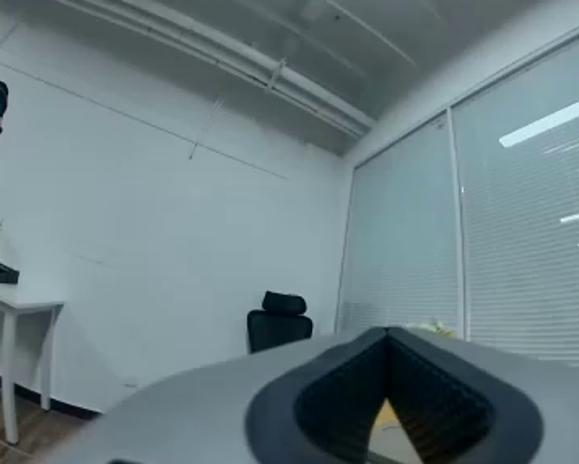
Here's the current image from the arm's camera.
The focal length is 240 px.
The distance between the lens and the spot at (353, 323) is 170.5 centimetres.
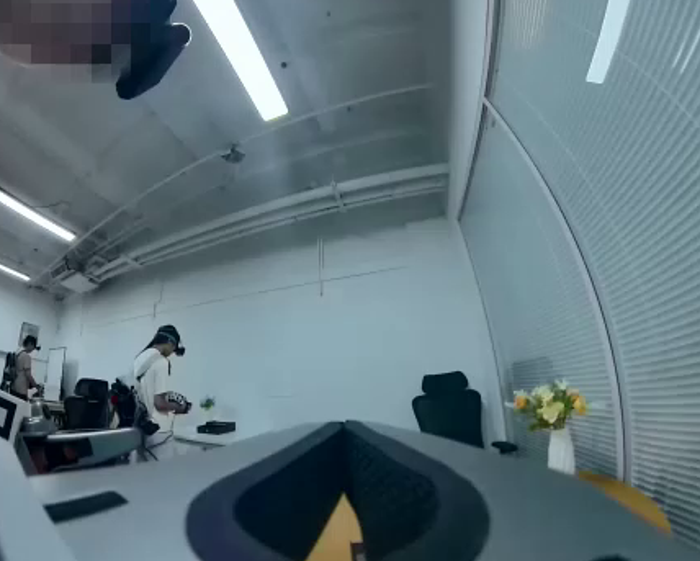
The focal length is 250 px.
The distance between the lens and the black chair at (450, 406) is 164.7 centimetres.
